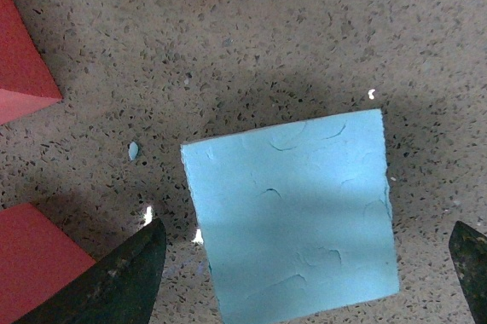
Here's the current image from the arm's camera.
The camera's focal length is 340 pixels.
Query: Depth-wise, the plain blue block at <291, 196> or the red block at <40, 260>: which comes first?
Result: the plain blue block
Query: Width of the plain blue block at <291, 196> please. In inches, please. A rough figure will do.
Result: ~2 inches
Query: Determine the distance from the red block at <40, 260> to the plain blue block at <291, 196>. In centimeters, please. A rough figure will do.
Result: ~9 centimeters
